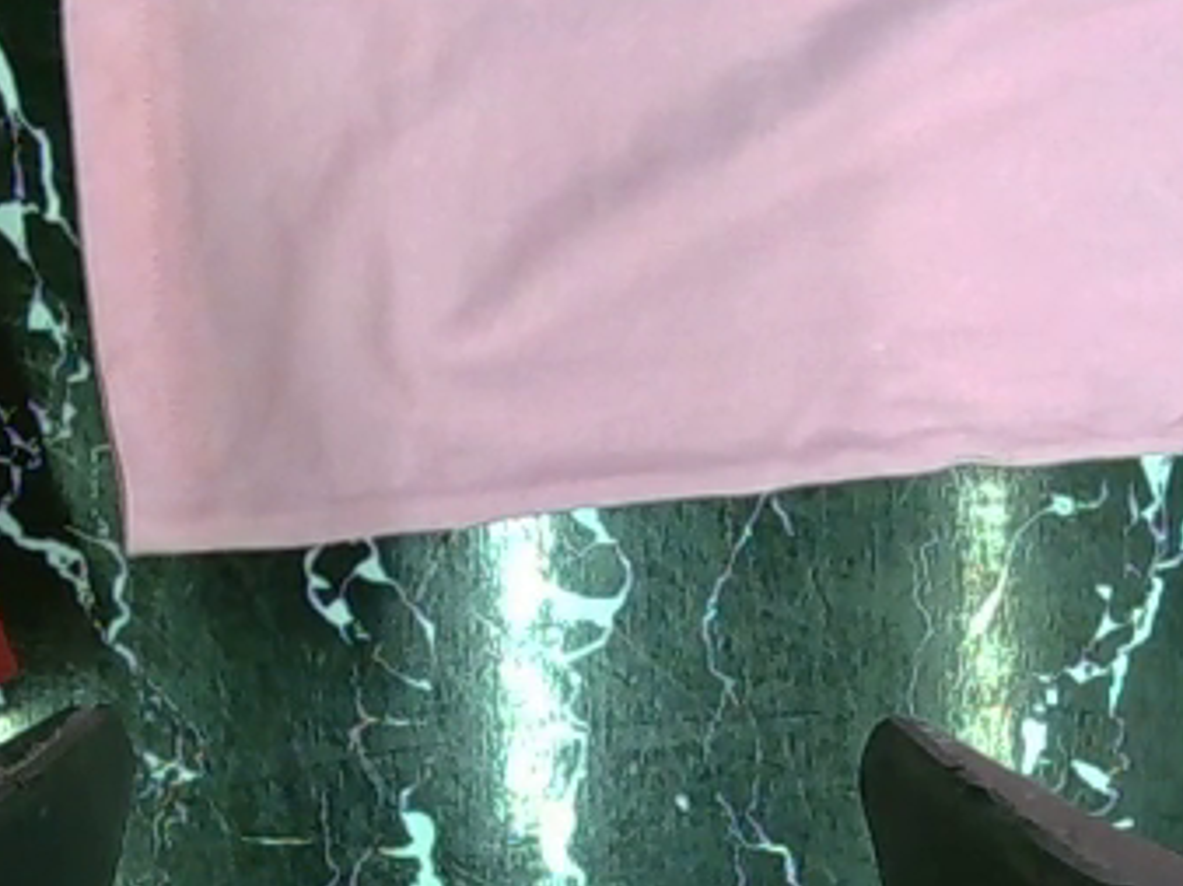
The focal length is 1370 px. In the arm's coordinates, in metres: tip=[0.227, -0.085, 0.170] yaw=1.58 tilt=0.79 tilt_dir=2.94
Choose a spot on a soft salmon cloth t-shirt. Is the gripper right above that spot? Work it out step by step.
Soft salmon cloth t-shirt: at (596, 110)
Spot straight below the gripper: (357, 595)
Error right in the image: about 0.052 m
Error up in the image: about 0.108 m
Image right, in the arm's axes = (cos(yaw), sin(yaw)) = (cos(1.58), sin(1.58)) = (-0.009, 1.000)
Image up, in the arm's axes = (-sin(yaw), cos(yaw)) = (-1.000, -0.009)
Move = error right * image right + error up * image up = 0.052 * (-0.009, 1.000) + 0.108 * (-1.000, -0.009) = (-0.108, 0.051) m
New position = tip + move = (0.227, -0.085) + (-0.108, 0.051) = (0.119, -0.034) m
Length of the move = sqrt((-0.108)^2 + 0.051^2) = 0.119 m
Lined up (within 0.02 m)? 0.119 >= 0.02, so no
